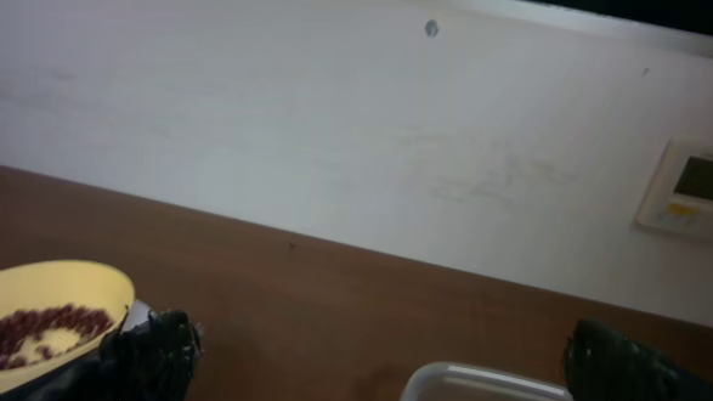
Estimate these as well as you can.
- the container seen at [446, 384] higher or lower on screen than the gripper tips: lower
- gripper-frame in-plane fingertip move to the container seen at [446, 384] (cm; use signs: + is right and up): +4.8, -20.1
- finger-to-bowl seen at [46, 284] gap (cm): 36.1
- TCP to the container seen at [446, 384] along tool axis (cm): 14.9
